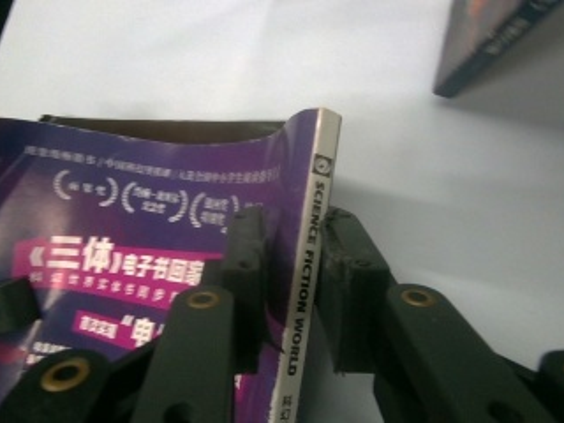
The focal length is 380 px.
More than 10 cm between the camera and the point at <233, 16>?
A) Yes
B) No
-> A
How much distance separates the camera from the point at <9, 126>?
A) 16 cm
B) 8 cm
-> A
Roughly how much farther back than the point at <180, 344> is the point at <298, 192>?
A) 6 cm
B) 2 cm
C) 3 cm
-> C
The point at <89, 189> or the point at <482, 89>: which one is farther away from the camera?
A) the point at <89, 189>
B) the point at <482, 89>
-> A
If I'm looking through this camera, how far away is the point at <536, 120>?
A) 11 cm
B) 5 cm
C) 24 cm
-> A
